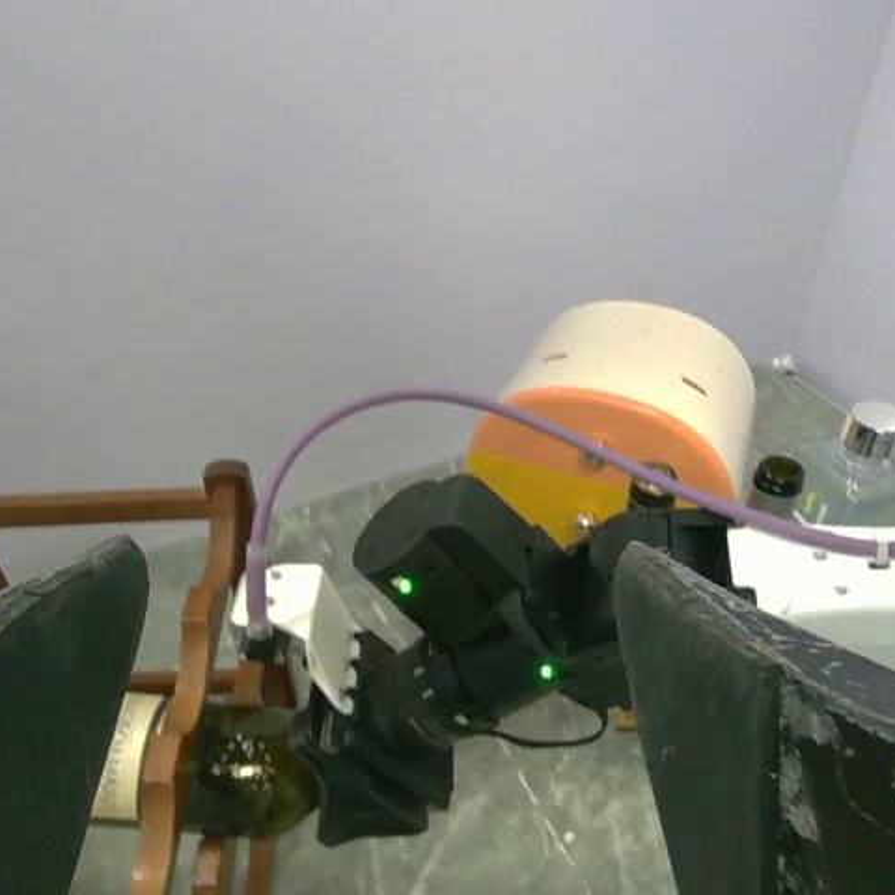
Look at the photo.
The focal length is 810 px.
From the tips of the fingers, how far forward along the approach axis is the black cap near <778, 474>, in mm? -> about 215 millimetres
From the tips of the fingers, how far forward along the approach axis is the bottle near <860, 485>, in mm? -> about 217 millimetres
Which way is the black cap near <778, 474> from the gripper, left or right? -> right
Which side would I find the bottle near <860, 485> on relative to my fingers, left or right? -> right
